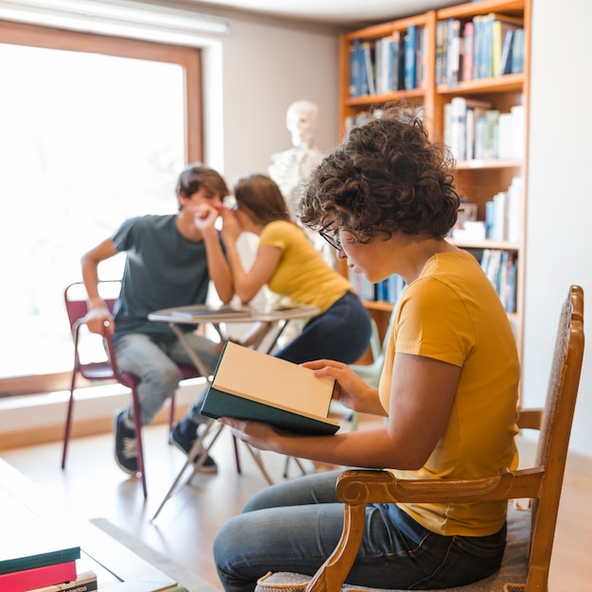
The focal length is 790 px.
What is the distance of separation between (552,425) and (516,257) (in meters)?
2.89

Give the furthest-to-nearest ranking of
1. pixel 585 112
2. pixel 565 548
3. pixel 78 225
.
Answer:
pixel 78 225 → pixel 585 112 → pixel 565 548

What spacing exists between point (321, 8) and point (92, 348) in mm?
2255

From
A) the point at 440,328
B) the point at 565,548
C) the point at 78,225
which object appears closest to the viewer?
the point at 440,328

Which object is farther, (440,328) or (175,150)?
(175,150)

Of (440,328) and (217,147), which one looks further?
(217,147)

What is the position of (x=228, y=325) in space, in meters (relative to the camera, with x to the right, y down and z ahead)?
(-0.39, 0.17, 4.58)

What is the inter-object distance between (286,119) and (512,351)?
3.61m

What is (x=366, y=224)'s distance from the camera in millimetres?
1330

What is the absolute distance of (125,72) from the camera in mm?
4387

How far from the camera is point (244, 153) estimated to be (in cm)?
458

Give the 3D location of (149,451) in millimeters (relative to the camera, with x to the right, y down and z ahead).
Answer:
(-706, 752, 3838)

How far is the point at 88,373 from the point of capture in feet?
11.1

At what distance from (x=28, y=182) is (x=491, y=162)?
237 cm

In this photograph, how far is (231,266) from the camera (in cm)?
328

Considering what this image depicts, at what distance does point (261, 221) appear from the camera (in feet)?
10.6

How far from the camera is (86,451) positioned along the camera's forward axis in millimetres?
3820

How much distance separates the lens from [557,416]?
49.6 inches

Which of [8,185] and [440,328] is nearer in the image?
[440,328]

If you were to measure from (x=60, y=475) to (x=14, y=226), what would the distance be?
1.36 meters

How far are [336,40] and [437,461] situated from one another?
4064 mm

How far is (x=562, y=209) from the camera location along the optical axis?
142 inches

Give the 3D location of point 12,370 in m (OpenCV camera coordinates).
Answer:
(-1.46, 0.38, 4.10)
